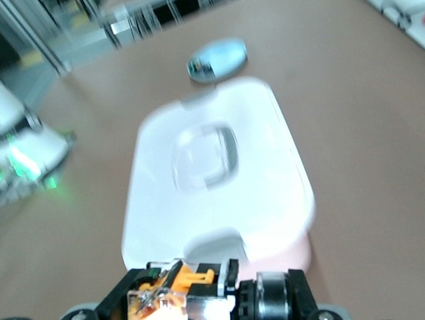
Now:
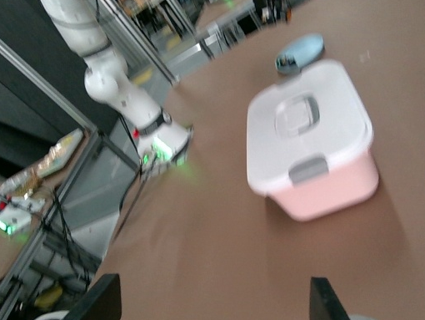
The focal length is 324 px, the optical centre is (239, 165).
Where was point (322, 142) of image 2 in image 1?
[240, 209]
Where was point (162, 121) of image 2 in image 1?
[26, 126]
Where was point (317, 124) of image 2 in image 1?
[235, 174]
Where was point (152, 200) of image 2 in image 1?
[0, 239]
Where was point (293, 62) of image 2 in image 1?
[210, 69]
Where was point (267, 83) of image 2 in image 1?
[175, 91]
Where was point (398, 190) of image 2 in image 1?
[334, 271]
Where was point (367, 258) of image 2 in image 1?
out of view
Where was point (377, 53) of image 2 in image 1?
[307, 74]
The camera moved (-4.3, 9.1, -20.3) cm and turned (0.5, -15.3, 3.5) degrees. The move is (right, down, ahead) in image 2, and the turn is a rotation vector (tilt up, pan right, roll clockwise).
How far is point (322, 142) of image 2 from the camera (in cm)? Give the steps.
Match in image 1: (240, 209)
Lens distortion: small
Without the rotation = (240, 209) rotated by (-0.5, 15.3, -3.5) degrees = (332, 211)
Shift in y = 211 - 142 = 69 px
Pixels from centre = 211 - 165 = 46 px
Depth = (focal length * move down - pixels from centre * move ahead) / shift = (324 * 9.1 - 46 * (-20.3)) / 69 = (2948.4 - (-933.8)) / 69 = 3882.2 / 69 = 56.3 cm
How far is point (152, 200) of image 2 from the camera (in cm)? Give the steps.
Match in image 1: (0, 239)
Lens distortion: small
Without the rotation = (0, 239) rotated by (-0.5, 15.3, -3.5) degrees = (118, 242)
Shift in y = 242 - 200 = 42 px
Pixels from centre = 242 - 165 = 77 px
Depth = (focal length * move down - pixels from centre * move ahead) / shift = (324 * 9.1 - 77 * (-20.3)) / 42 = (2948.4 - (-1563.1)) / 42 = 4511.5 / 42 = 107.4 cm
